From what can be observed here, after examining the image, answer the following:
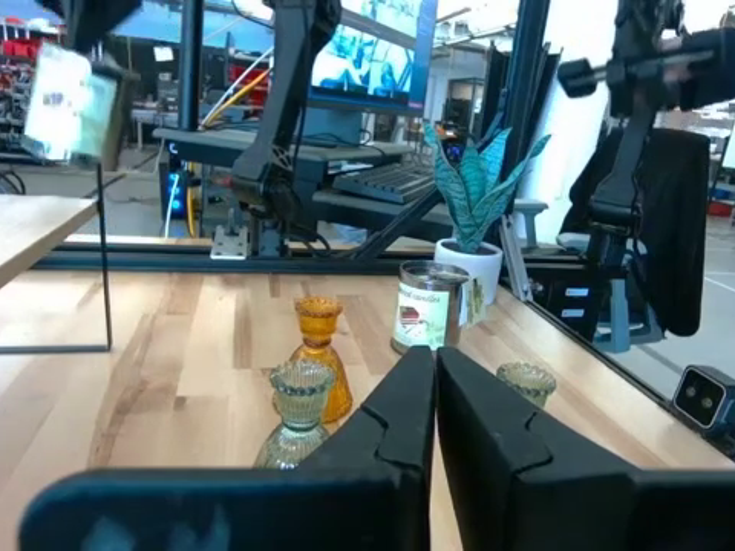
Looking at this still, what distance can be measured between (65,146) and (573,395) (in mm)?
477

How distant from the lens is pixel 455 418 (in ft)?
0.280

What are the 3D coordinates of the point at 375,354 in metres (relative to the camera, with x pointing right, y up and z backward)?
(0.008, -0.075, -0.473)

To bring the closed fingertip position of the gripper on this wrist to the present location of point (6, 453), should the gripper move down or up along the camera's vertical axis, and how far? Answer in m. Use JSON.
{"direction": "down", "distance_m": 0.089}

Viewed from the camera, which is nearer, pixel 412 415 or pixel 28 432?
pixel 412 415

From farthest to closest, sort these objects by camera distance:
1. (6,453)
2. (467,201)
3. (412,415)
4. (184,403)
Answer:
(467,201) > (184,403) > (6,453) > (412,415)

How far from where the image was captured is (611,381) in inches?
19.08

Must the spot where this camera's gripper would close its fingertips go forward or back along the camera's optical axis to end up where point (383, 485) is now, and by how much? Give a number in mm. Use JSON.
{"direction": "back", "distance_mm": 74}

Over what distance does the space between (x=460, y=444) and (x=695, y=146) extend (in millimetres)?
1206

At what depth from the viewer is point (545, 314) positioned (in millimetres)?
618

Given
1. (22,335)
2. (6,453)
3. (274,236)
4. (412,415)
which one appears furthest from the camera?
(274,236)

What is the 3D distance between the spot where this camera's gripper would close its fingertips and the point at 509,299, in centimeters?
56.9

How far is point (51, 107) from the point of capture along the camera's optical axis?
0.385 metres

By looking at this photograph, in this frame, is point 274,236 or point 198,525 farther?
point 274,236

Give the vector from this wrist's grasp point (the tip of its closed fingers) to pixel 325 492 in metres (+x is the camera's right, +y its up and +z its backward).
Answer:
(-0.018, 0.005, 0.074)

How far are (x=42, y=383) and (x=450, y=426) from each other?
38.2 centimetres

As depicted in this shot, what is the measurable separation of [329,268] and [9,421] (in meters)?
0.391

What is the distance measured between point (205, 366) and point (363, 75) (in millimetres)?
602

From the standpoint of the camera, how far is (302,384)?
0.282 metres

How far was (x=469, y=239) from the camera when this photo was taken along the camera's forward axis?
0.614m

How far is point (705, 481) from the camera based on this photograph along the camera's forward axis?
0.034 meters

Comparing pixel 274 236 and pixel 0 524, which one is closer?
pixel 0 524

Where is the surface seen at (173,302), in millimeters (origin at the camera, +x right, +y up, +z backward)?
(-195, -27, -510)

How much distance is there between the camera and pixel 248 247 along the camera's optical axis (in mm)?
679

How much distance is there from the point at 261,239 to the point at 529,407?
64.8 centimetres

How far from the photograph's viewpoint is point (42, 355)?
39.9 centimetres

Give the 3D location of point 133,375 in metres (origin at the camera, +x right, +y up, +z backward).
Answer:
(-0.181, -0.078, -0.392)
